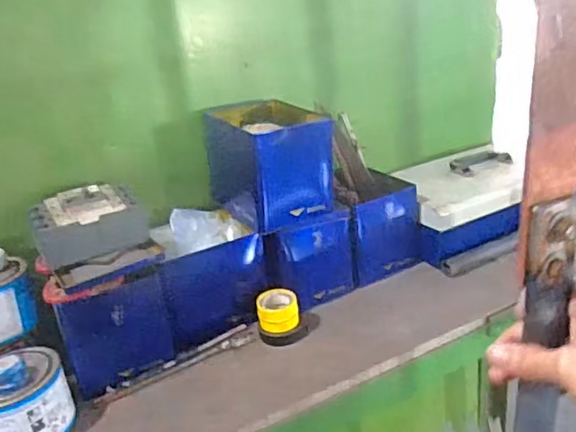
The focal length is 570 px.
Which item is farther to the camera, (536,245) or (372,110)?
(372,110)

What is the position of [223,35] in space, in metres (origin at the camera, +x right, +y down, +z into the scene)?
(-0.098, -0.274, 0.856)

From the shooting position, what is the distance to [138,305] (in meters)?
0.731

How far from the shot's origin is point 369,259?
89.5 cm

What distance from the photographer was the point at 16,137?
2.519 feet

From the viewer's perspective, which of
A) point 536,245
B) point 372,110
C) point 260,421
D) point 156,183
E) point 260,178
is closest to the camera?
point 536,245

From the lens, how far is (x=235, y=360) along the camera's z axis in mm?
775

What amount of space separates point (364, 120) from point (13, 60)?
57.7 centimetres

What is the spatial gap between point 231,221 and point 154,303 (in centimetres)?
19.3

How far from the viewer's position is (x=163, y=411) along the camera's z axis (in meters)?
0.700

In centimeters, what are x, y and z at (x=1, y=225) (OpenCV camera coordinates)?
(-39.8, 1.3, 78.5)

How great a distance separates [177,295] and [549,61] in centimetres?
58.3

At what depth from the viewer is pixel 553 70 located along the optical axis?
0.287m

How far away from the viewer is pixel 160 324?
0.754 metres

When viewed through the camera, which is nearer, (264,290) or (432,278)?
(264,290)

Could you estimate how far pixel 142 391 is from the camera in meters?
0.720

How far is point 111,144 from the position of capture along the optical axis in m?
0.823

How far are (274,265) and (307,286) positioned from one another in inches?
2.63

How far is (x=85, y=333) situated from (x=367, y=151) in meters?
0.594

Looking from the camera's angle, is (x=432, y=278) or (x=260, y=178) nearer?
(x=260, y=178)

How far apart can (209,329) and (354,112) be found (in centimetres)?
47.1

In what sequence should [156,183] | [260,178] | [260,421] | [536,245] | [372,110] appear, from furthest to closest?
[372,110]
[156,183]
[260,178]
[260,421]
[536,245]

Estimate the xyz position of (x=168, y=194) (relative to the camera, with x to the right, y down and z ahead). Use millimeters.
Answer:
(-188, -34, 886)
